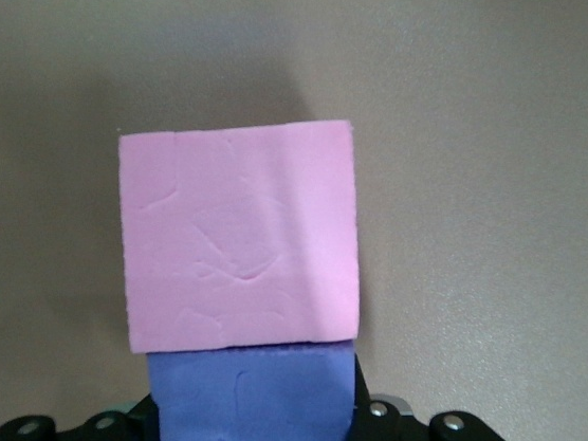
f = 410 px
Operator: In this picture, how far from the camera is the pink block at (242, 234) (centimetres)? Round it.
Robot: 11 centimetres from the camera.
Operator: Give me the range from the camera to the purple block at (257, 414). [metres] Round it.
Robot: It's roughly 0.11 metres from the lens.
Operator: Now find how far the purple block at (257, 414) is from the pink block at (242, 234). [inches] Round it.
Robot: I get 2 inches.
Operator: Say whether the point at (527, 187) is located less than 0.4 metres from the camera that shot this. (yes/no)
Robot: yes
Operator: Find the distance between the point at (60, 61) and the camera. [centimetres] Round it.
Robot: Its depth is about 18 centimetres.
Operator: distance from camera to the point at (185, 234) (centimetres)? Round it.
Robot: Close to 11 centimetres.
